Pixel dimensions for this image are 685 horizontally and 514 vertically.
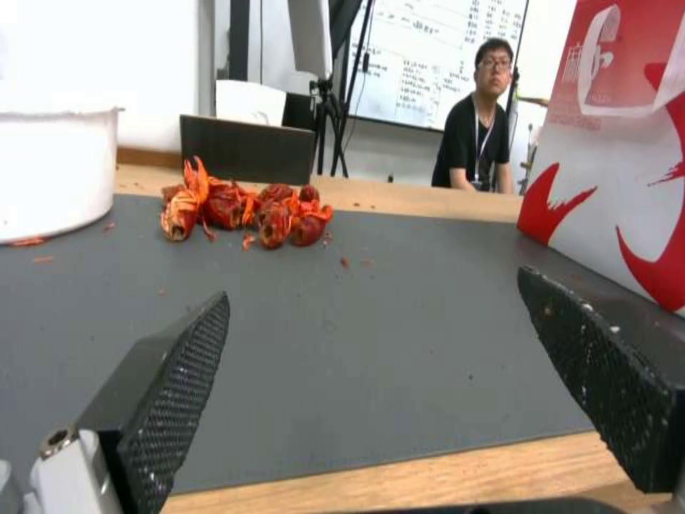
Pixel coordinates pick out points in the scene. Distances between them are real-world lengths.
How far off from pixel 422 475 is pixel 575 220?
45.3cm

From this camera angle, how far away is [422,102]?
8.847ft

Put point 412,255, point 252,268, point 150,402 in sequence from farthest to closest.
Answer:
point 412,255 > point 252,268 > point 150,402

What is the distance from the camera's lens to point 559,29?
2.90 metres

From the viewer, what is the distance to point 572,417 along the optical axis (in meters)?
0.22

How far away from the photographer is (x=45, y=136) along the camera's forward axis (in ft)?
0.95

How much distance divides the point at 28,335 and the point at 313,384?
0.582 ft

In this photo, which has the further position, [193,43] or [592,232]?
[193,43]

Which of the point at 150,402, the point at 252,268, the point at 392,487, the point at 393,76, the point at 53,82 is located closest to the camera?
the point at 150,402

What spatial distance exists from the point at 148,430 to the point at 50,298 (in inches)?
9.64

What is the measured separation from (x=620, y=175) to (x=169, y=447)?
536mm

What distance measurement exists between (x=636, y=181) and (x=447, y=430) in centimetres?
39.4

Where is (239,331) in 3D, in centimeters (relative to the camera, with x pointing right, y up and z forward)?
(-7.3, -3.9, 24.6)

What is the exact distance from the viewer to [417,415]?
0.20m

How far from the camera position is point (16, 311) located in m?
0.23

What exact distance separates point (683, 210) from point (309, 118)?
235.6cm

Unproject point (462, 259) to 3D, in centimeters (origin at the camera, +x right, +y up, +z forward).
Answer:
(15.1, -0.1, 43.7)

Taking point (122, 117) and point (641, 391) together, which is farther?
point (122, 117)

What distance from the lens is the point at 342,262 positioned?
375 millimetres

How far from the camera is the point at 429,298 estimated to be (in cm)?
33.0

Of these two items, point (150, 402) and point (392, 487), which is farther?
point (392, 487)

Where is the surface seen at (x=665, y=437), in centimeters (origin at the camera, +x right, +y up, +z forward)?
(6.3, -2.6, 6.7)

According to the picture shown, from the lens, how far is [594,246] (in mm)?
469
